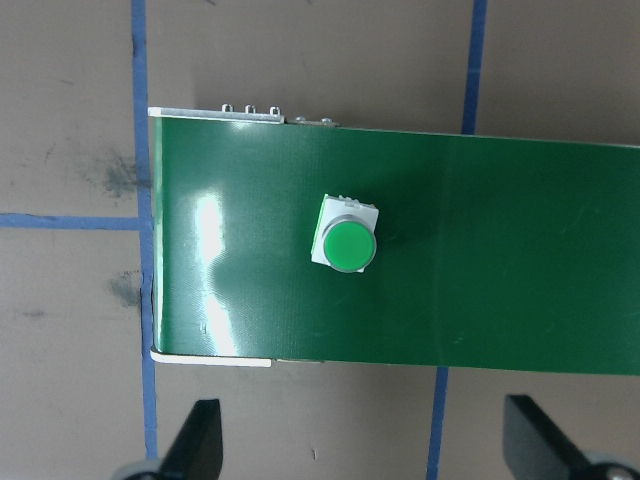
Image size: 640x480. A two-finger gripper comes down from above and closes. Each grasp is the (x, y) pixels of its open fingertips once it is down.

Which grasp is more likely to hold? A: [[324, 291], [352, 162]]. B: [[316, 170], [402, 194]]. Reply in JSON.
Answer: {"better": "A", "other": "misses"}

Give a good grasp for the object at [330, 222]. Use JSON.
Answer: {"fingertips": [[299, 223], [387, 243]]}

